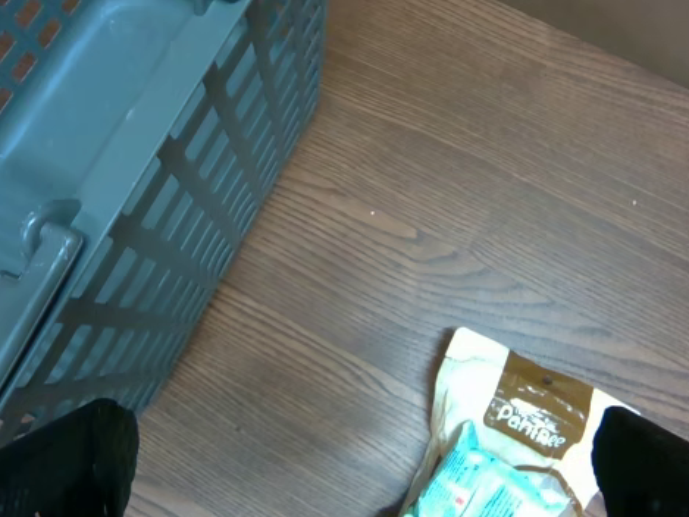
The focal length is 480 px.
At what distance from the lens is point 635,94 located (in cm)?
45.1

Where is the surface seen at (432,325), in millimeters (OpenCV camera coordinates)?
(76, 57, 407)

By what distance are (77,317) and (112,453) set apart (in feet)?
0.35

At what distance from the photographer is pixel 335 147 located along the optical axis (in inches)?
17.47

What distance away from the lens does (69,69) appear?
0.43 m

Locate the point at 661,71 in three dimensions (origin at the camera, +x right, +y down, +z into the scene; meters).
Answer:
(0.311, -0.183, 0.453)

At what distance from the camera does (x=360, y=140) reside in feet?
1.46

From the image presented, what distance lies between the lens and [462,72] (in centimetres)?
45.9

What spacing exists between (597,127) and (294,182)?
11.46 inches

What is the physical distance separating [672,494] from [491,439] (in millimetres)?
301

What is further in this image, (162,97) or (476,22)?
(476,22)

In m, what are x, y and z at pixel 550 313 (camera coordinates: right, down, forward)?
(0.178, 0.048, 0.407)

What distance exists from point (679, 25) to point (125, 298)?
0.50 m

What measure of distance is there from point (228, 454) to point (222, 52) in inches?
12.34

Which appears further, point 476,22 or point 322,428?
point 476,22

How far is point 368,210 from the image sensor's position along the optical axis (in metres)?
0.43

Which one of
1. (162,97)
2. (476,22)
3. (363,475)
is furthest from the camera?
(476,22)

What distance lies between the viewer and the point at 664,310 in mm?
405

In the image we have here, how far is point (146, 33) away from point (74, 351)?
1.160 feet

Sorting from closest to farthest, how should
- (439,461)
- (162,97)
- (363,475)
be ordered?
(162,97) < (439,461) < (363,475)

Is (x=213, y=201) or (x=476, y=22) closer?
(x=213, y=201)

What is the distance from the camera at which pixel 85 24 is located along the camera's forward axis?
16.89 inches

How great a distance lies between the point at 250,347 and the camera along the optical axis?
405mm
